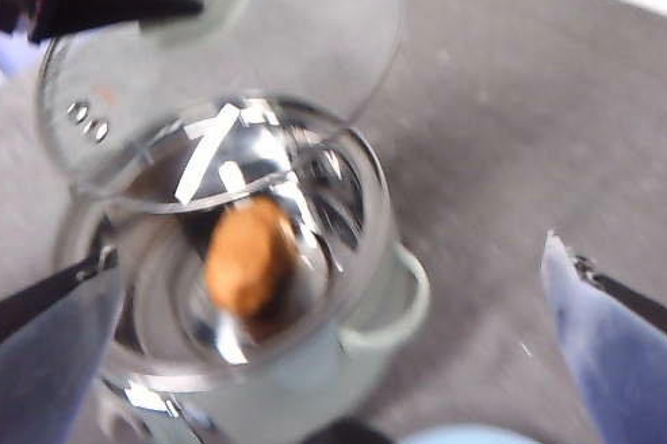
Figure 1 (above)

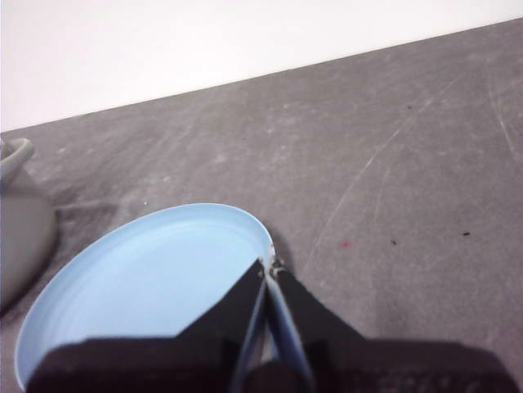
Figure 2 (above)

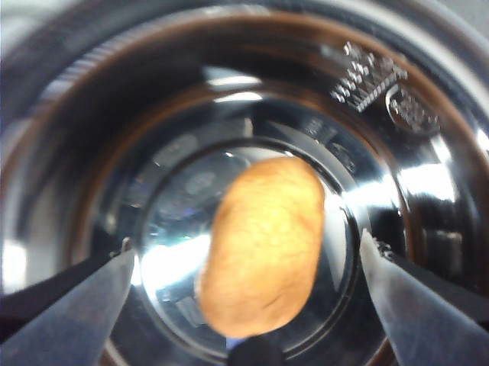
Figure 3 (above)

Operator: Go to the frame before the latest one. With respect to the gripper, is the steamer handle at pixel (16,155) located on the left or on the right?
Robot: Left.
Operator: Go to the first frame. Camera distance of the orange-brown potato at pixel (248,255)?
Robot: 435 millimetres.
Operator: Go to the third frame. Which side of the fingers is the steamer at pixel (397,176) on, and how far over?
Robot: Right 76 millimetres.
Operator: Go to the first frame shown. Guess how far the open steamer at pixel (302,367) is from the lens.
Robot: 369 millimetres.
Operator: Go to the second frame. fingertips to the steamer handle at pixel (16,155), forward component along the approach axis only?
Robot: 185 millimetres.
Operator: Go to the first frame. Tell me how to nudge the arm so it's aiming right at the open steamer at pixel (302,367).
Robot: Left 21 millimetres / down 185 millimetres.
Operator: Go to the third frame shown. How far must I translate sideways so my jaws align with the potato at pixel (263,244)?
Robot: Right 6 millimetres.
